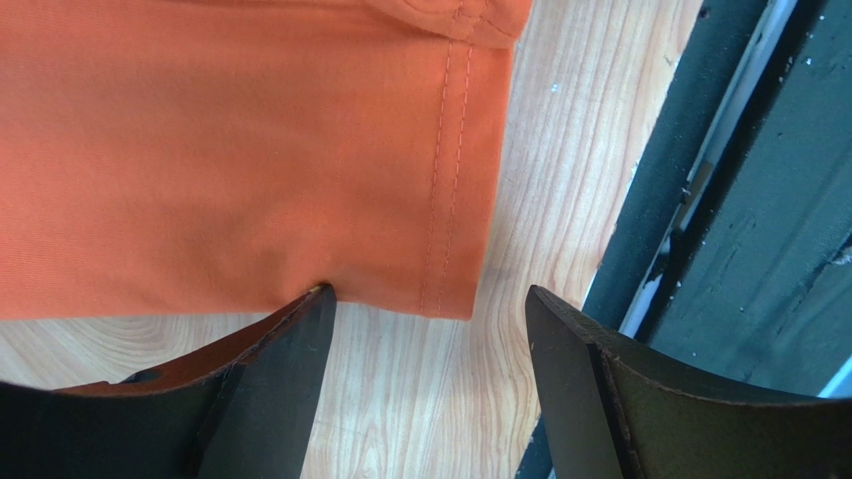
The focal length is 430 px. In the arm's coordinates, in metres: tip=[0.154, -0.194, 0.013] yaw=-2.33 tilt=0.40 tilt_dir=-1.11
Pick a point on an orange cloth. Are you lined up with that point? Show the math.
Orange cloth: at (249, 142)
Where the gripper would land: (429, 298)
Offset right in the image ≈ -0.051 m
Offset up in the image ≈ 0.055 m
Image right, in the arm's axes = (cos(yaw), sin(yaw)) = (cos(-2.33), sin(-2.33)) = (-0.688, -0.725)
Image up, in the arm's axes = (-sin(yaw), cos(yaw)) = (0.725, -0.688)
Move = offset right · image right + offset up · image up = -0.051 · (-0.688, -0.725) + 0.055 · (0.725, -0.688) = (0.075, -0.001) m
New position = tip + move = (0.154, -0.194) + (0.075, -0.001) = (0.229, -0.195) m
Length of the move = √(0.075² + (-0.001)²) = 0.075 m
Lined up (within 0.02 m)? 0.075 ≥ 0.02, so no
